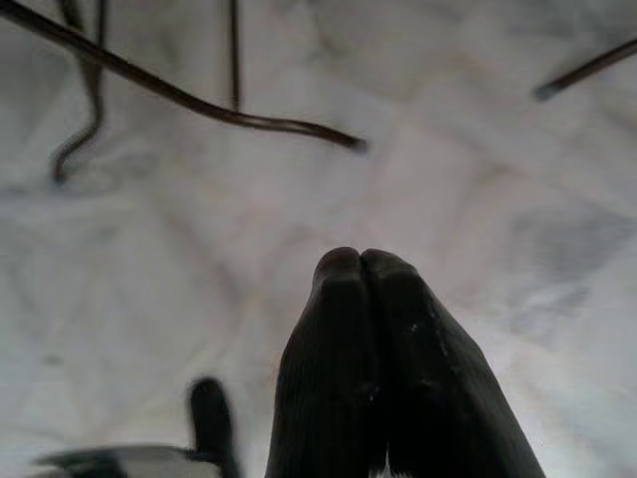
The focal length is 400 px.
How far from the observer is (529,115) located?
30.04 inches

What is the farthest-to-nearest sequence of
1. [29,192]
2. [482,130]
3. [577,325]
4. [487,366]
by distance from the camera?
1. [29,192]
2. [482,130]
3. [577,325]
4. [487,366]

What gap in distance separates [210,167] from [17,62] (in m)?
0.586

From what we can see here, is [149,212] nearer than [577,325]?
No

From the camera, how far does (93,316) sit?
777 millimetres

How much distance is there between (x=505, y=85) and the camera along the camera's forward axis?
777 mm

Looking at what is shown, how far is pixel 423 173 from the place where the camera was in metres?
0.739

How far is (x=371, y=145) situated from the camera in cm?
76.3

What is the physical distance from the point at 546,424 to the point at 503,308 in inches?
6.88

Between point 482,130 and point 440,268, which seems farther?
point 482,130

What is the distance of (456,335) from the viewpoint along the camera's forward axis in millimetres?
66

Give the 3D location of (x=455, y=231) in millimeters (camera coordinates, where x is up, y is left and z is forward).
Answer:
(6, -233, 685)

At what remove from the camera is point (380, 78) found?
794mm

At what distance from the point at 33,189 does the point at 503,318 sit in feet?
3.166

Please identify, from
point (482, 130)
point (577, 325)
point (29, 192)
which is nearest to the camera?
point (577, 325)

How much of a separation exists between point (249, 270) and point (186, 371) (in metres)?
0.207

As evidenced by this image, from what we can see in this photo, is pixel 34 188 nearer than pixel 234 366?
No

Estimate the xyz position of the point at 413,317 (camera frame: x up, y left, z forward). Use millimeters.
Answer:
(-13, -15, 65)

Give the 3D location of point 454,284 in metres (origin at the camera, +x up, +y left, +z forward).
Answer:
(-0.080, -0.220, 0.653)

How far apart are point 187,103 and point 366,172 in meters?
0.333

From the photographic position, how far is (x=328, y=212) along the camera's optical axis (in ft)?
2.392

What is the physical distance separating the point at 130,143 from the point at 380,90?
530 mm

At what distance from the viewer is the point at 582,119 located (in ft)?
2.472
